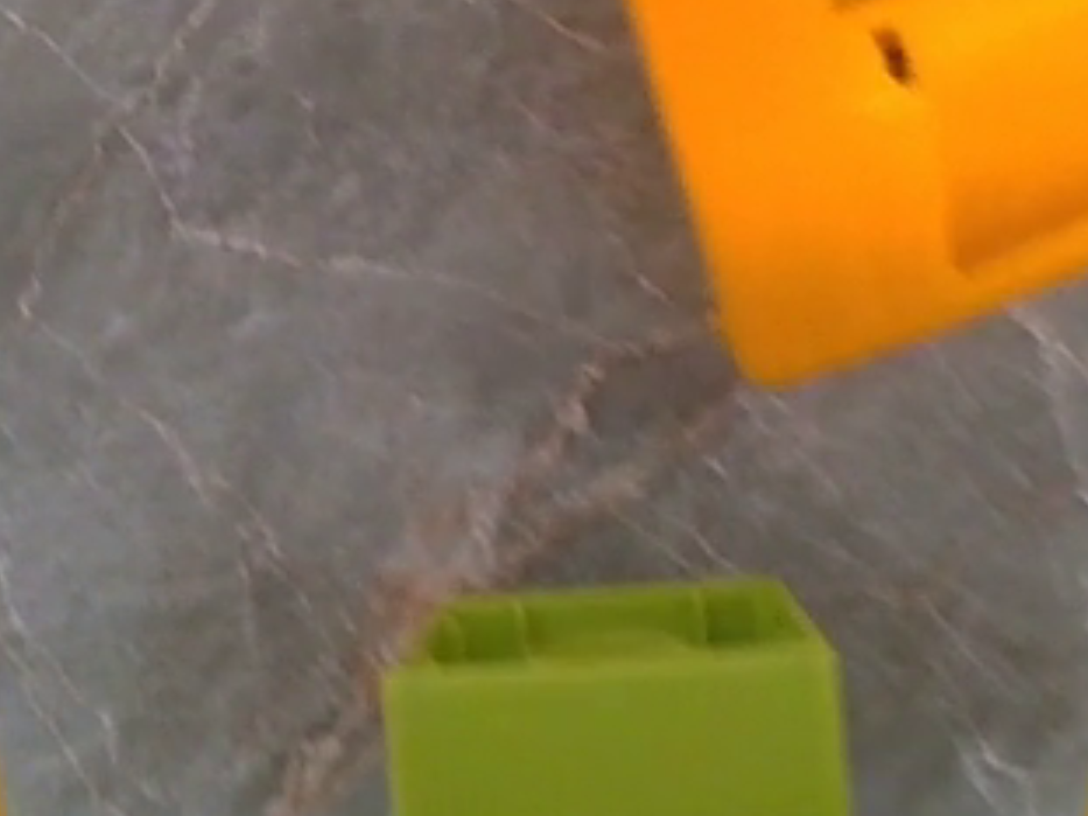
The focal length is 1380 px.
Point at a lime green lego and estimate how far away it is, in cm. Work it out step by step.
Position in the image: (617, 772)
Opposite edges: (392, 804), (846, 777)
Apparent span = √((846 - 392)² + (804 - 777)²) = 455 px
Actual span ≈ 3.1 cm
Distance = focal length × actual span / apparent span = 1380 × 3.1 / 455 = 9.4 cm
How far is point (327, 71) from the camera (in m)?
0.131
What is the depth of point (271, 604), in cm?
12.8
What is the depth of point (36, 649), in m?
0.130
